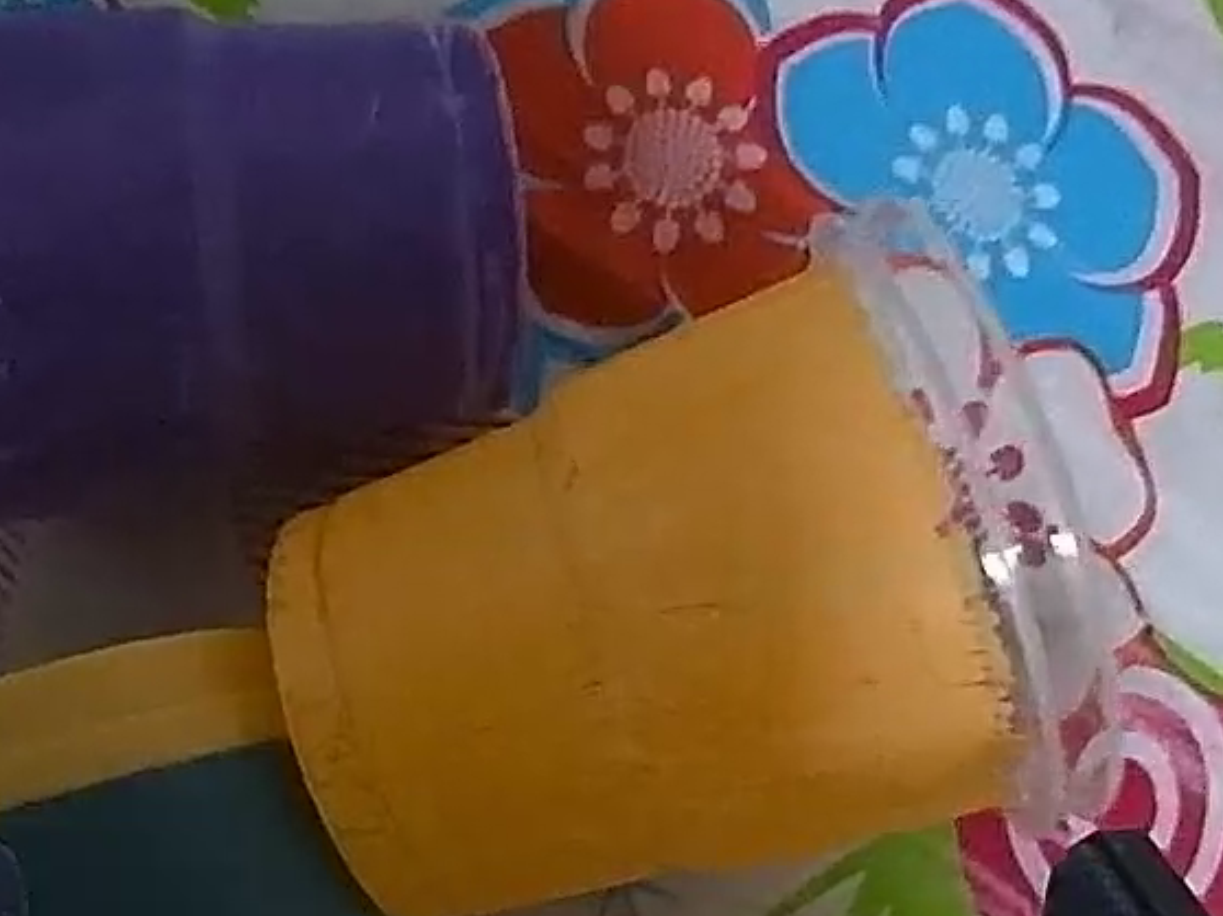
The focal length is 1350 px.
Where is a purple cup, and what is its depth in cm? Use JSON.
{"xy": [183, 253], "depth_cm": 14.2}
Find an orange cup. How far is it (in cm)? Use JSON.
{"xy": [755, 599], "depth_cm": 12.6}
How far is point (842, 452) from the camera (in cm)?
12.5
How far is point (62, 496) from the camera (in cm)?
15.2
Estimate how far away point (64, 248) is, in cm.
13.7
